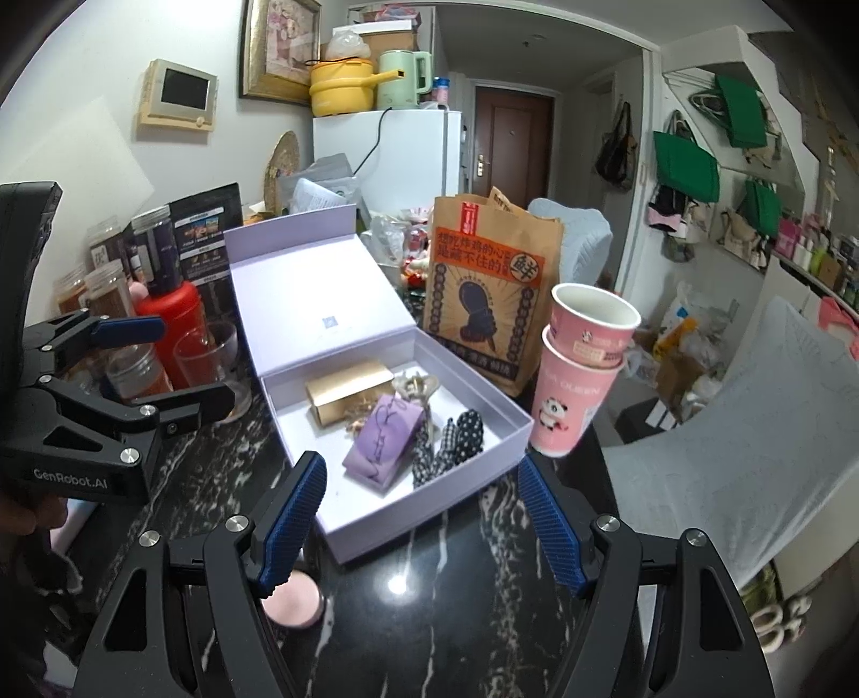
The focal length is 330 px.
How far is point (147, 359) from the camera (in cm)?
30.5
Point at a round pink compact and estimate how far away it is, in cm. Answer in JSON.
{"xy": [296, 604], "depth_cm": 19.1}
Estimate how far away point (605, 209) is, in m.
1.989
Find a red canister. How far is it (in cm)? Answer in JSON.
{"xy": [180, 308], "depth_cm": 34.3}
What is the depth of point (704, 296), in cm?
151.1
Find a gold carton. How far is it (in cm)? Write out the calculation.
Pixel: (332, 393)
Opposite edges: (311, 406), (393, 376)
Apparent span = sqrt((393 - 311)**2 + (406 - 376)**2) = 87 px
Real span ~ 10.2 cm
Depth = focal length * real span / apparent span = 330 * 10.2 / 87 = 38.7 cm
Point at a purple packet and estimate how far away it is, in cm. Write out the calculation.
Pixel: (374, 456)
Opposite edges: (362, 481), (406, 401)
Apparent span = sqrt((406 - 362)**2 + (481 - 401)**2) = 91 px
Real span ~ 9.2 cm
Depth = focal length * real span / apparent span = 330 * 9.2 / 91 = 33.4 cm
